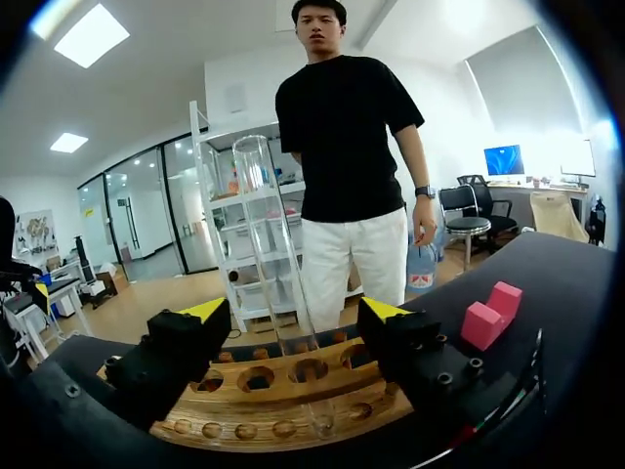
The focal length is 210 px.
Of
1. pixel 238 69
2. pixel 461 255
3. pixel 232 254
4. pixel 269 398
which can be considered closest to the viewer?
pixel 269 398

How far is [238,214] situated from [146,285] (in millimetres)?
2526

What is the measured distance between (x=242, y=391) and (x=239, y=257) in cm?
132.2

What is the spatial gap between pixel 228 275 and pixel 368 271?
99.9 centimetres

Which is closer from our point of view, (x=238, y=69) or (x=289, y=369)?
(x=289, y=369)

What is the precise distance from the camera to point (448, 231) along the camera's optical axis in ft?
3.845

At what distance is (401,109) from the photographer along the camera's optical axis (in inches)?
20.69

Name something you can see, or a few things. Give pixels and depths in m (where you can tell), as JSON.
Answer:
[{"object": "clear test tube", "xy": [278, 283]}, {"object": "wooden rack", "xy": [244, 391], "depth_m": 0.084}, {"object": "pink block", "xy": [488, 316]}]

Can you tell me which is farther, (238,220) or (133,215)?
(133,215)

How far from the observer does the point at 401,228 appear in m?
0.626

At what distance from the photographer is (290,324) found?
0.310ft

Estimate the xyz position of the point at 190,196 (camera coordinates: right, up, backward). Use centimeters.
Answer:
(-174.5, 49.3, -295.8)

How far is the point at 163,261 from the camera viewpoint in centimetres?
357.0

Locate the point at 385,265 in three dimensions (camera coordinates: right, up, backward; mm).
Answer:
(285, -126, -645)

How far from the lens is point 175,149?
9.234 feet

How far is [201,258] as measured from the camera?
320.6 cm

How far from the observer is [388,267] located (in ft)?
2.120

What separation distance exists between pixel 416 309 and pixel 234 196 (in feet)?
4.075
